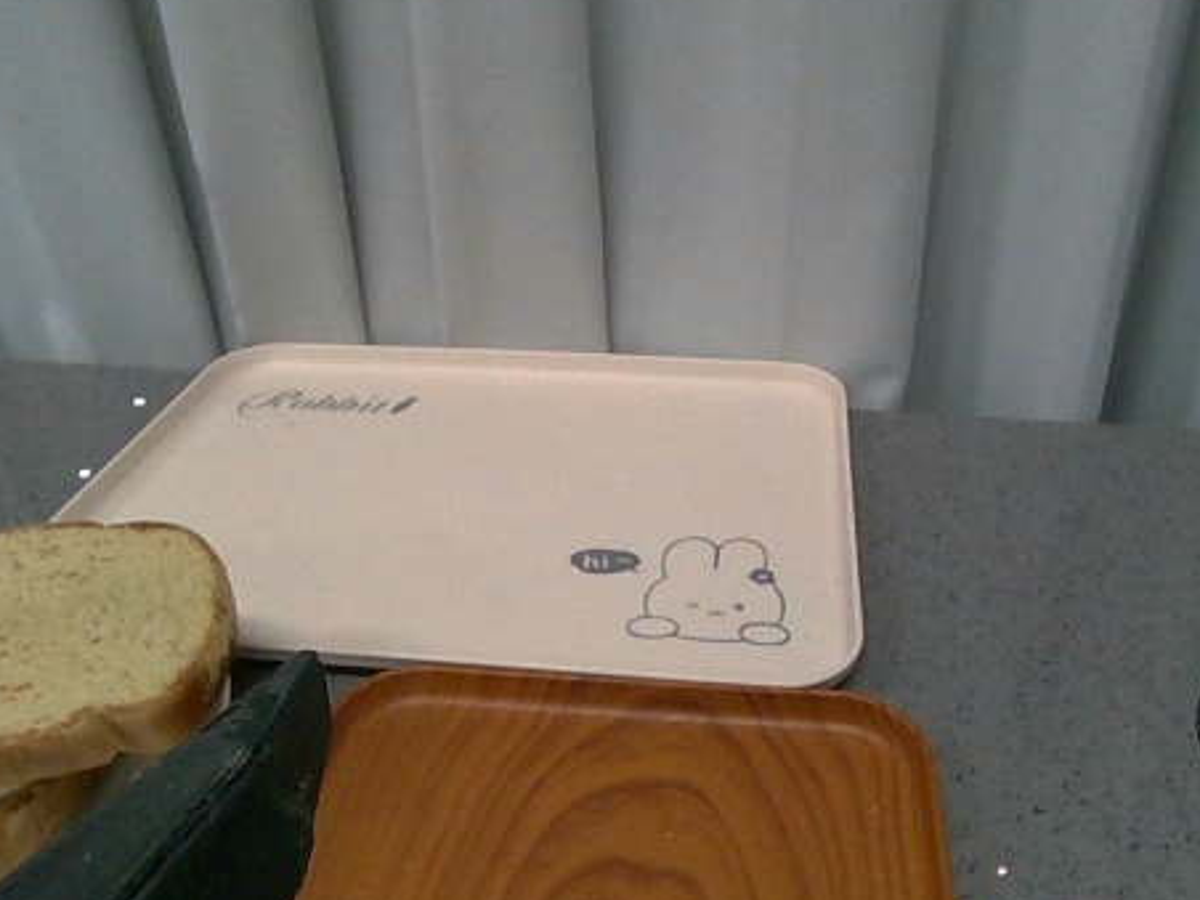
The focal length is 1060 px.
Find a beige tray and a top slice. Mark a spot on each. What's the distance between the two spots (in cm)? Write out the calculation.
Beige tray: pixel (500, 492), depth ≈ 54.2 cm
Top slice: pixel (6, 651), depth ≈ 33.1 cm
Offset across the image ≈ 13.2 cm
Depth offset = 54.2 - 33.1 = 21.1 cm
Total distance = sqrt(offset across the image^2 + depth offset^2) = sqrt(13.2^2 + 21.1^2) = 24.9 cm
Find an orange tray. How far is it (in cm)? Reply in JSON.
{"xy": [617, 880], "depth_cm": 34.5}
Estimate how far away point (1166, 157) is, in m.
0.559
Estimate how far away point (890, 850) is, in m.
0.354
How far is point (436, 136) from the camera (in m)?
0.553
